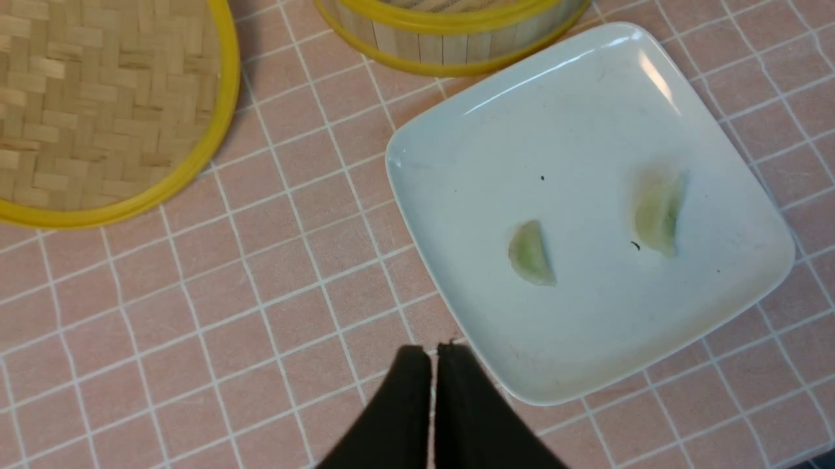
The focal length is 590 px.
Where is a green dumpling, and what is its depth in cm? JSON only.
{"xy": [526, 251], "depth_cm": 42.7}
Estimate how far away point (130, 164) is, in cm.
45.8
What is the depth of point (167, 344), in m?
0.432
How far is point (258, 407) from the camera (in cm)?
41.9
